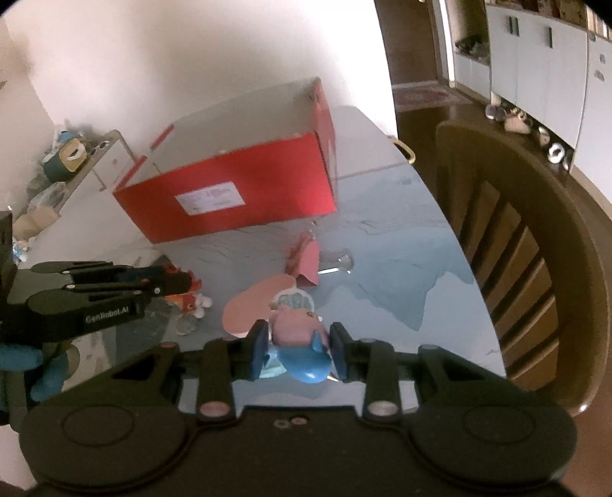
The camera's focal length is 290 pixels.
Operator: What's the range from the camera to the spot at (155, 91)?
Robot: I'd estimate 0.940 meters.
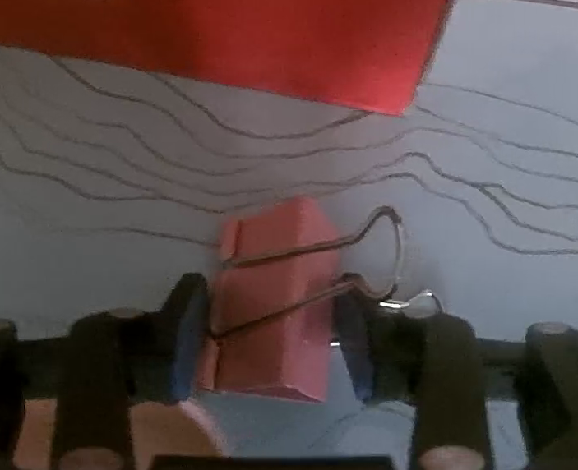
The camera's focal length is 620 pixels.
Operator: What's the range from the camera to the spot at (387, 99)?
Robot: I'd estimate 0.186 meters.
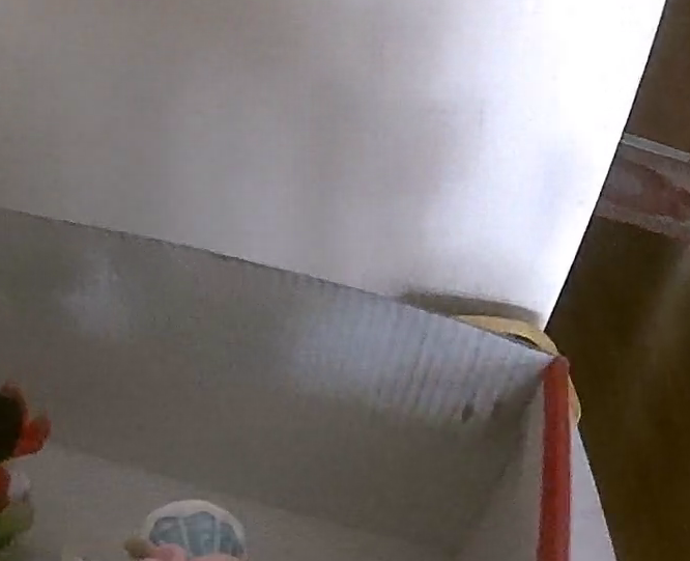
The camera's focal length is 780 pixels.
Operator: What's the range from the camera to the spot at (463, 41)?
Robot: I'd estimate 0.942 meters.
